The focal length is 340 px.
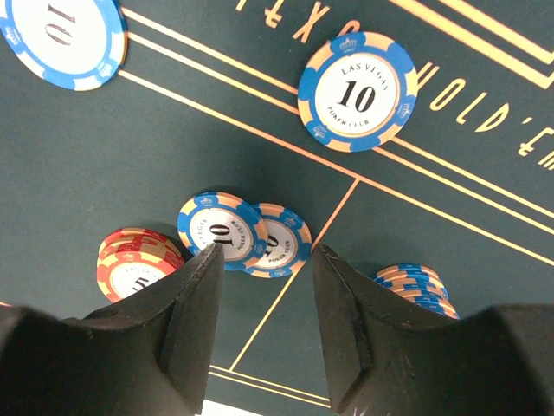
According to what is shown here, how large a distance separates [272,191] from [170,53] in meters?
0.062

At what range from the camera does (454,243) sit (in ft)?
0.493

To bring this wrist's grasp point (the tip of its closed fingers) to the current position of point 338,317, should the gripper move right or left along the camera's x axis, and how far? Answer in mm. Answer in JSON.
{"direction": "right", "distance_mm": 20}

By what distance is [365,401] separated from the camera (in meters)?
0.074

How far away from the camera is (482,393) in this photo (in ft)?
0.121

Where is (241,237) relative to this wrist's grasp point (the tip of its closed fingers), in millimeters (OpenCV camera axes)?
(-11, -6, -5)

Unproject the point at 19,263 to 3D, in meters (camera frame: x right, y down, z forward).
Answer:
(-0.128, 0.028, 0.168)

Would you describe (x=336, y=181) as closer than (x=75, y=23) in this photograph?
No

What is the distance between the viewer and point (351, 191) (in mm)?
138

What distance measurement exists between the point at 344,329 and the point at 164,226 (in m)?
0.096

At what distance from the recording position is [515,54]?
0.354ft

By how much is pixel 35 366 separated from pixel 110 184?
0.379ft

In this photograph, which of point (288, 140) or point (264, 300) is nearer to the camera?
point (288, 140)

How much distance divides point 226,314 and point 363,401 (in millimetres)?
117

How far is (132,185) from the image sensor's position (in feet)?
0.462

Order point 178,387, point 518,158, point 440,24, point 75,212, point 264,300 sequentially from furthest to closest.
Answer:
point 264,300
point 75,212
point 518,158
point 440,24
point 178,387

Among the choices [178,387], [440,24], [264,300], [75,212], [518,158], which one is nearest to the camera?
[178,387]

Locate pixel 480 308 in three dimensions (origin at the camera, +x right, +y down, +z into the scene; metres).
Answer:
(0.105, 0.051, 0.172)

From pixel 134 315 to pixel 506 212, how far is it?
145 millimetres

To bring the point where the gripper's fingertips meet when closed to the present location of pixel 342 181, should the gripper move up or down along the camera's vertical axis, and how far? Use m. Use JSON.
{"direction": "up", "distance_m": 0.029}

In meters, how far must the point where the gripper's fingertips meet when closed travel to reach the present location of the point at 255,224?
0.015

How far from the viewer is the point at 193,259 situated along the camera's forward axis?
12.0 cm

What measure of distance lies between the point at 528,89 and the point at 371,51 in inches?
2.21

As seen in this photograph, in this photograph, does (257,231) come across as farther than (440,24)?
Yes

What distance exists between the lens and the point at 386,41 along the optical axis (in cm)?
10.6

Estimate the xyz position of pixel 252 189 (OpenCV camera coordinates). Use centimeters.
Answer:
(-0.9, -0.7, 13.9)

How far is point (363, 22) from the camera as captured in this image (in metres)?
0.105
